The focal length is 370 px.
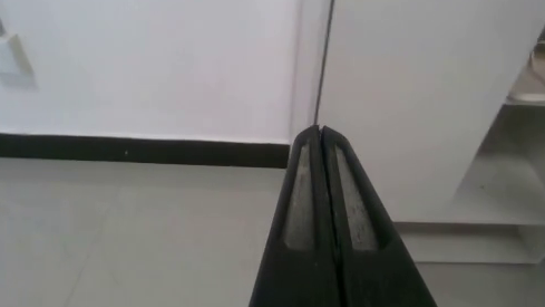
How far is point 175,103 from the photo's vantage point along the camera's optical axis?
2.645 ft

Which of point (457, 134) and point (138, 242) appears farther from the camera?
point (138, 242)

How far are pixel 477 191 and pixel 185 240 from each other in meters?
0.600

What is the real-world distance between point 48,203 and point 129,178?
0.171 meters

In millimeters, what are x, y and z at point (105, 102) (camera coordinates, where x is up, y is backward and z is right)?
(111, -804, -362)

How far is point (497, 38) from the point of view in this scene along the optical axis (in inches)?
16.89

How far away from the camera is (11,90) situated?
787 mm

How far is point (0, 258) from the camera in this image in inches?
28.23

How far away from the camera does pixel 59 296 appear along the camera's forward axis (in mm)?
668

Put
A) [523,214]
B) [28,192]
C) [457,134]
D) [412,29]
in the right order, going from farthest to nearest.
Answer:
[28,192], [523,214], [457,134], [412,29]

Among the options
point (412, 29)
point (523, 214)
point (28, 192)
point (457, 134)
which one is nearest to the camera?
point (412, 29)

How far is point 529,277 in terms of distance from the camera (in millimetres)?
741

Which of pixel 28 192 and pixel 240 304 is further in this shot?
pixel 28 192

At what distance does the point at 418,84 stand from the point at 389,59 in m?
0.058

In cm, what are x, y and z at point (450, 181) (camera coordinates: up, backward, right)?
(-4.6, -58.9, 29.6)

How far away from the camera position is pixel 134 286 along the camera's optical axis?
68.5 cm

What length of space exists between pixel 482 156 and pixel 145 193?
0.752 m

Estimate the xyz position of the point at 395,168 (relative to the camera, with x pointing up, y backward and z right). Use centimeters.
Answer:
(-2.3, -56.4, 19.2)

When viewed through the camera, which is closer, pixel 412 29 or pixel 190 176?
pixel 412 29

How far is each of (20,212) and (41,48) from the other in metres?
0.346

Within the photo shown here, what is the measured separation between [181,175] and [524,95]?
28.02 inches

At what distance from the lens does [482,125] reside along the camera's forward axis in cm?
51.1

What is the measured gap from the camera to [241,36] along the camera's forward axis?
28.15 inches
